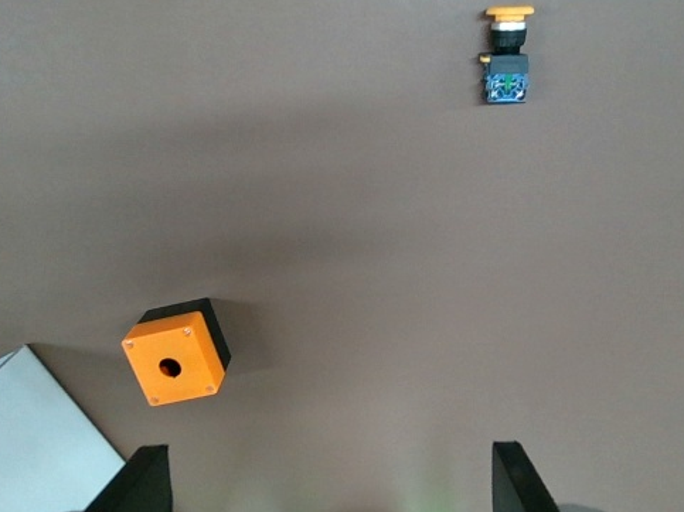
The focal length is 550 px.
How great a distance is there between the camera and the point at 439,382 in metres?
0.602

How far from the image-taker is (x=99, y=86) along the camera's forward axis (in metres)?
0.503

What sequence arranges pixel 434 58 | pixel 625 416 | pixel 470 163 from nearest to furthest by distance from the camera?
1. pixel 434 58
2. pixel 470 163
3. pixel 625 416

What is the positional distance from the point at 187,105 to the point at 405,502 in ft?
1.701

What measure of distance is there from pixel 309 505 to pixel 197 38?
1.775 feet

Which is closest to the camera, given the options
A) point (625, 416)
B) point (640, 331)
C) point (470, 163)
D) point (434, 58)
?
point (434, 58)

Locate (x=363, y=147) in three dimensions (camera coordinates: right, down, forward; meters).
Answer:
(0.020, -0.101, 0.511)

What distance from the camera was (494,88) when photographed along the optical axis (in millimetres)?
460

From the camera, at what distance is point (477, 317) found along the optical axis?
0.570 m

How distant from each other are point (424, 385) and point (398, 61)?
0.341 m

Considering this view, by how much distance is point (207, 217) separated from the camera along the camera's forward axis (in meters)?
0.544

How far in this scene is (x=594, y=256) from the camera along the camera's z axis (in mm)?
539

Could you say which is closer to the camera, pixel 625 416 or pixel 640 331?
pixel 640 331

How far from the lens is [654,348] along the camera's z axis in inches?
22.61

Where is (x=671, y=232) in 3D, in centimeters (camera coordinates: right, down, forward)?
(32.7, -2.3, 52.5)

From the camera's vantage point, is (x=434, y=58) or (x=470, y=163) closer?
(x=434, y=58)

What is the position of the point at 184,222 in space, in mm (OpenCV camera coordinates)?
(-155, -33, 547)

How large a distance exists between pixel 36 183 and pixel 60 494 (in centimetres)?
30.8

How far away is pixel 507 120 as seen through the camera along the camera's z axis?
0.495 metres

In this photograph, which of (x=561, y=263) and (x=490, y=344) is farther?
(x=490, y=344)

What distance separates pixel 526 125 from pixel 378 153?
138mm

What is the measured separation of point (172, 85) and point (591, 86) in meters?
0.378

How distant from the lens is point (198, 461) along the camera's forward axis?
65.8 cm
